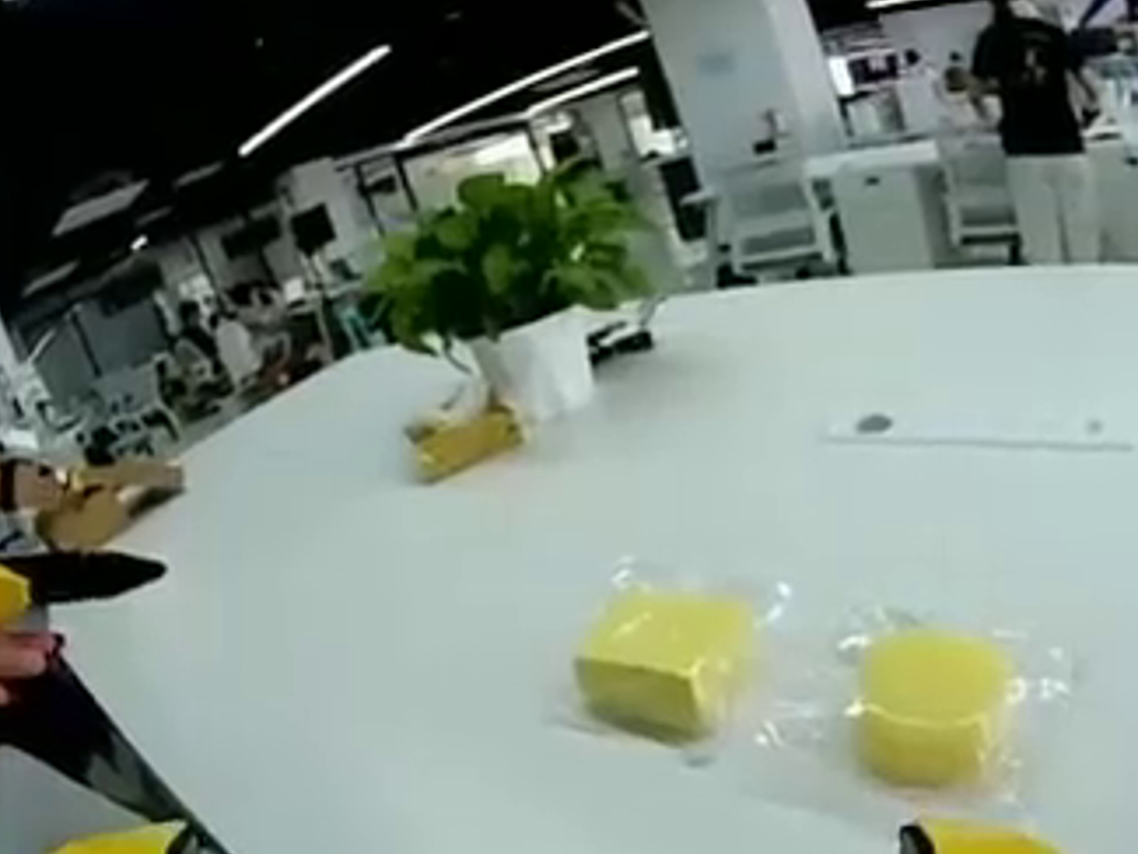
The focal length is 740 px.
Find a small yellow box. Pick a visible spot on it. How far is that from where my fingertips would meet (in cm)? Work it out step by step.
Where the fingertips would meet: at (609, 813), depth ≈ 12.8 cm
Small yellow box: at (663, 663), depth ≈ 39.3 cm
Forward = object depth - fingertip depth = 39.3 - 12.8 = 26.5 cm
Right of the fingertips ≈ 5.2 cm
Down from the fingertips ≈ 2.7 cm
Distance = √(forward² + right² + down²) = √(26.5² + 5.2² + 2.7²) = 27.1 cm
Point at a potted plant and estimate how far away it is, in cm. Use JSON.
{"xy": [498, 271], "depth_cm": 76.7}
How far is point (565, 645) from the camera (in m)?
0.51
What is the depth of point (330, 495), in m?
0.99
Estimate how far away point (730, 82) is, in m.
4.61
